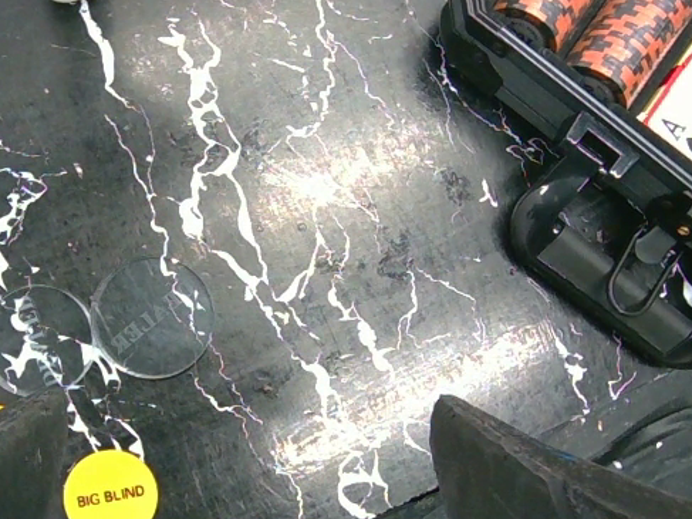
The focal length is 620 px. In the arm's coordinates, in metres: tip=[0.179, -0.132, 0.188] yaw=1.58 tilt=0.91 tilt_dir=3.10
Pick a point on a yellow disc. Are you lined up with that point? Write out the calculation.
Yellow disc: pixel (110, 491)
Spot straight below the gripper: (229, 377)
Gap right in the image ~ -0.062 m
Gap up in the image ~ -0.058 m
Image right, in the arm's axes = (cos(yaw), sin(yaw)) = (cos(1.58), sin(1.58)) = (-0.009, 1.000)
Image up, in the arm's axes = (-sin(yaw), cos(yaw)) = (-1.000, -0.009)
Move = gap right * image right + gap up * image up = -0.062 * (-0.009, 1.000) + (-0.058) * (-1.000, -0.009) = (0.059, -0.061) m
Goal = tip + move = (0.179, -0.132) + (0.059, -0.061) = (0.238, -0.193) m
Distance to move = sqrt(0.059**2 + (-0.061)**2) = 0.085 m
Lined up (within 0.02 m)? 0.085 >= 0.02, so no
